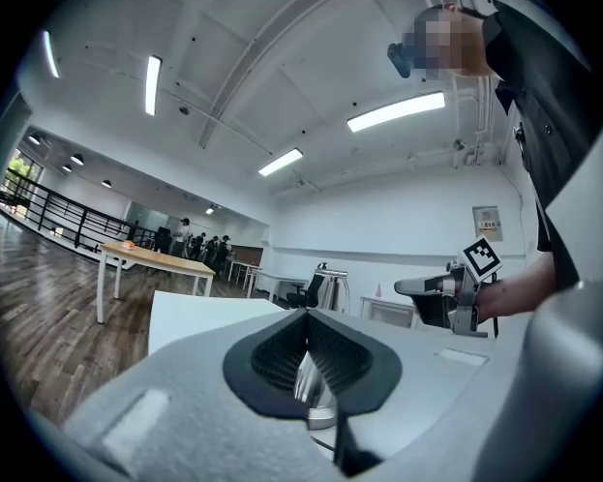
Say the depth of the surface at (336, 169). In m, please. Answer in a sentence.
The depth is 2.96 metres.
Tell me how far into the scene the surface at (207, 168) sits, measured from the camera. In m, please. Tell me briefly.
Roughly 3.05 metres.
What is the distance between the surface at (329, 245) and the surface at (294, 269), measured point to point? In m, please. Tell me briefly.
~1.14 metres
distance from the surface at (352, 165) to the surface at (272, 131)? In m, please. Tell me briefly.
Looks like 1.76 metres.
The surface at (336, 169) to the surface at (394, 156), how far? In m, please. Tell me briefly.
Estimated: 1.24 metres.
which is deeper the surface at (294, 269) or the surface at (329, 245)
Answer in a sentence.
I think the surface at (294, 269).
